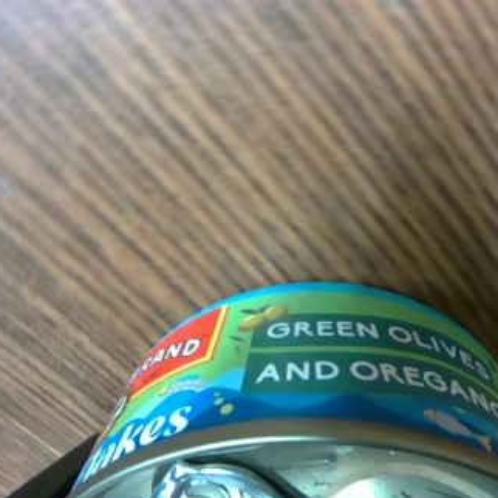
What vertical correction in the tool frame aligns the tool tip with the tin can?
Up: 32 millimeters
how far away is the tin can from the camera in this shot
Approximately 55 millimeters
